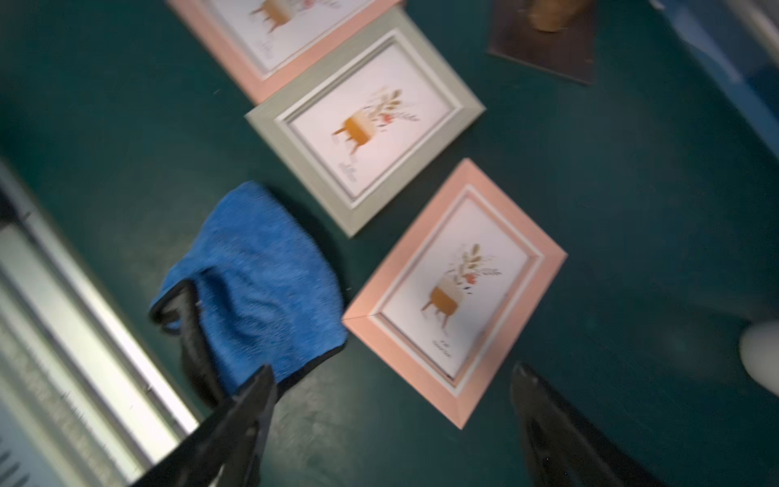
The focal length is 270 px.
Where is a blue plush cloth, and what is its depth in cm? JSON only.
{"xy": [258, 269], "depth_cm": 21.6}
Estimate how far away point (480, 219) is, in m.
0.299
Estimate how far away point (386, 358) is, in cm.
26.0
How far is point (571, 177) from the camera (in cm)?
33.8
